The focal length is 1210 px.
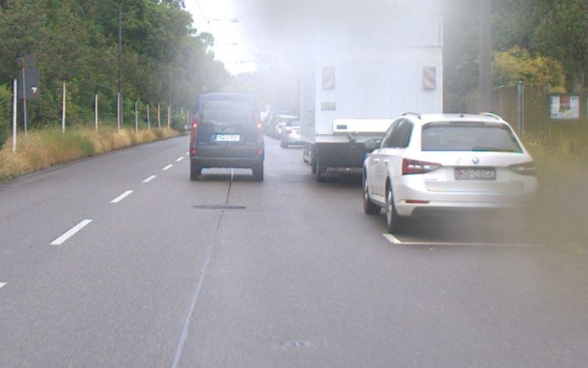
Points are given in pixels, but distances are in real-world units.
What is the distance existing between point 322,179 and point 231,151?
2.33 metres

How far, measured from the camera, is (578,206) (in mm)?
14380

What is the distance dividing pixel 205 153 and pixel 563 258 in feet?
43.7

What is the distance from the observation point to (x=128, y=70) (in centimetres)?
5882

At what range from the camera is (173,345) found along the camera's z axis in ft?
26.2

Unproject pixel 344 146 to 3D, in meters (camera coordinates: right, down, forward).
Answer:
(1.15, -0.82, 27.55)

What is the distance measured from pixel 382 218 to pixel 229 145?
8478 mm

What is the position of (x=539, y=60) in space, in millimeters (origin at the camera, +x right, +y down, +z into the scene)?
(9328, -4499, 46387)

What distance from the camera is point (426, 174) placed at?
14632 millimetres

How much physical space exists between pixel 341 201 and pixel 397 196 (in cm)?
471

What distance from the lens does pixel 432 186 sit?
14.6 metres

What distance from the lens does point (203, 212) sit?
18.0m

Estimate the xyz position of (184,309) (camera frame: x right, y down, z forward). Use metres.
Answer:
(-0.85, 0.92, 9.36)

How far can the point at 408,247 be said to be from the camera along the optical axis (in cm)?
1430

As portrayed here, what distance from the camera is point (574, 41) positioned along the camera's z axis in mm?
38078

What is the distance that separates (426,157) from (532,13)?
25.5m

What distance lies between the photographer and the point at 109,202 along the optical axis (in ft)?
63.9
